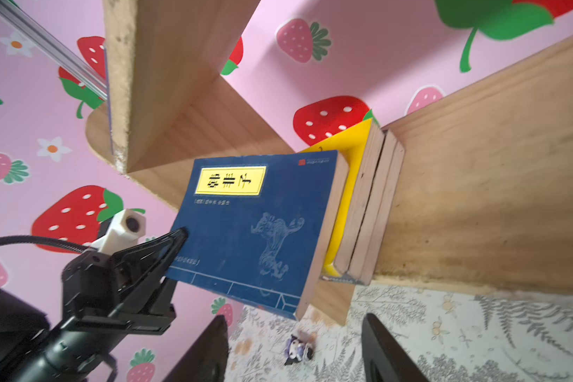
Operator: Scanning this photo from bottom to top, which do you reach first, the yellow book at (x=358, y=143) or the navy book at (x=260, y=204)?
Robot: The navy book.
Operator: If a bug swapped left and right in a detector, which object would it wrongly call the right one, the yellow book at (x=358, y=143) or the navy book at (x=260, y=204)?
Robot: The navy book.
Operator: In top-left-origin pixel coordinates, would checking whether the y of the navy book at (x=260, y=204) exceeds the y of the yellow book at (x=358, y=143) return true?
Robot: Yes.
